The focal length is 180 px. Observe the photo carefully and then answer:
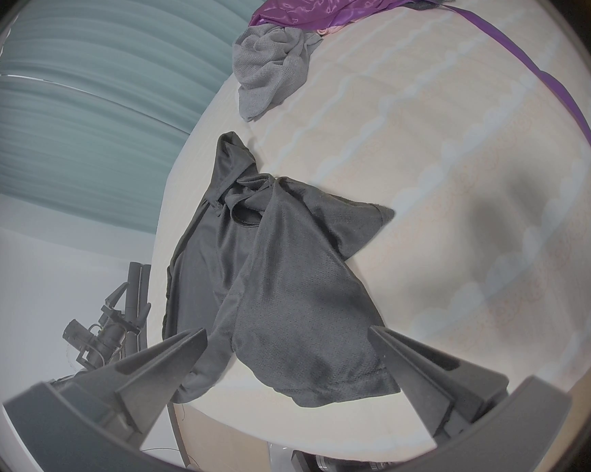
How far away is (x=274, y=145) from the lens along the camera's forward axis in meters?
0.239

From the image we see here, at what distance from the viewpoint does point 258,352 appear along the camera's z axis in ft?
0.485

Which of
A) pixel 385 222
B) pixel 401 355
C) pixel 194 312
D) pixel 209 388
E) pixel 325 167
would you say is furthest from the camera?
pixel 194 312

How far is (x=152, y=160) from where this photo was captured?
4.323ft

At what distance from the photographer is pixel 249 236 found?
0.716ft

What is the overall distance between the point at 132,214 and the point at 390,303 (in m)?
2.655

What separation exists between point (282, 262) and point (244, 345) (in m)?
0.097

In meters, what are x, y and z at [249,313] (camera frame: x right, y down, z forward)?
(-0.046, 0.079, 0.168)

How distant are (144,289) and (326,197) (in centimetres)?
242.5

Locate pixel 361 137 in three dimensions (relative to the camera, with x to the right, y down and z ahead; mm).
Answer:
(63, -93, 150)

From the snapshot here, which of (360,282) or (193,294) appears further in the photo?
(193,294)

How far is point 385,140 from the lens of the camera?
0.441 feet

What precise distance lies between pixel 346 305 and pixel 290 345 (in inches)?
2.45

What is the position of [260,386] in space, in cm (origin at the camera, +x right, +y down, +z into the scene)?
(-3.5, 16.4, 15.2)

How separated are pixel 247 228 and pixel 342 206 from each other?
0.134 m

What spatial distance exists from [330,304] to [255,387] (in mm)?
139

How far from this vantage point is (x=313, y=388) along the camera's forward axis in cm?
11.2

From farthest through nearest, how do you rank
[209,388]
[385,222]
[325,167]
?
[209,388] > [325,167] > [385,222]

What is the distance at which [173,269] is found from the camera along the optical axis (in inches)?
16.67

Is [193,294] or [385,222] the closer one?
[385,222]

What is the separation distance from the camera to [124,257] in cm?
163.6

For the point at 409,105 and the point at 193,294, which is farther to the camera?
the point at 193,294

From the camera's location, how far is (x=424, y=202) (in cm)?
10.7
